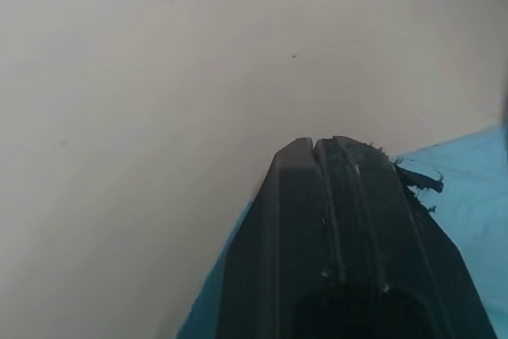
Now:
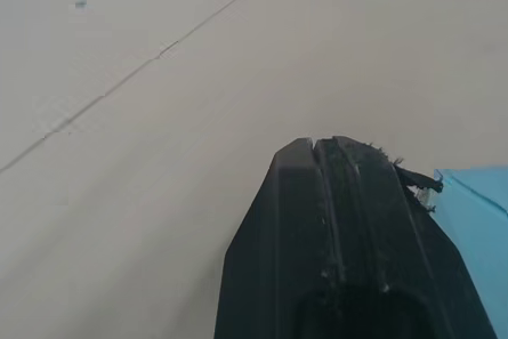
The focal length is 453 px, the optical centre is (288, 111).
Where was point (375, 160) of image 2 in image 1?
on the gripper
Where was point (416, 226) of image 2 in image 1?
on the gripper
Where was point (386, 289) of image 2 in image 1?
on the gripper
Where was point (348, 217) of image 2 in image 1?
on the gripper
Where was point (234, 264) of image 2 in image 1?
on the gripper
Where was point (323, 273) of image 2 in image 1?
on the gripper
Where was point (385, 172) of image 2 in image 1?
on the gripper
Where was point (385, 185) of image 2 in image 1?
on the gripper
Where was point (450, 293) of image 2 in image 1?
on the gripper
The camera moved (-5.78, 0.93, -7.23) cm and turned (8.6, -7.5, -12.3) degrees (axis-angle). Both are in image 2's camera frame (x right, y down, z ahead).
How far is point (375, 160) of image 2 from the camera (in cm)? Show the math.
In image 1: it moves with the camera, so can't triangulate
Estimated depth: about 7.5 cm
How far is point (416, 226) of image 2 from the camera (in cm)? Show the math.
In image 1: it moves with the camera, so can't triangulate
Estimated depth: about 6.4 cm
